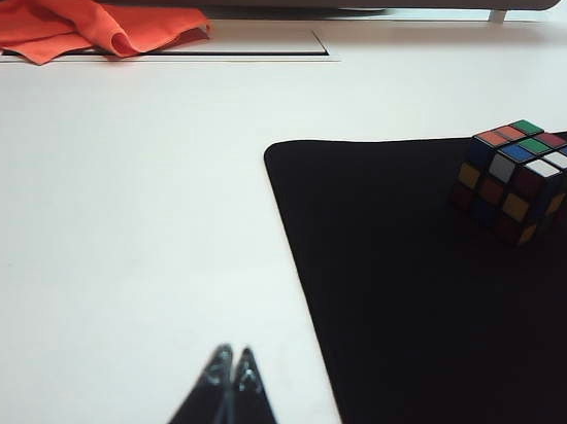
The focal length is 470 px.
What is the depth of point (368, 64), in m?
0.570
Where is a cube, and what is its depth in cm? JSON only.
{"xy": [521, 171], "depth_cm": 29.3}
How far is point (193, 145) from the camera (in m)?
0.396
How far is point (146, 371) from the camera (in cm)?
22.9
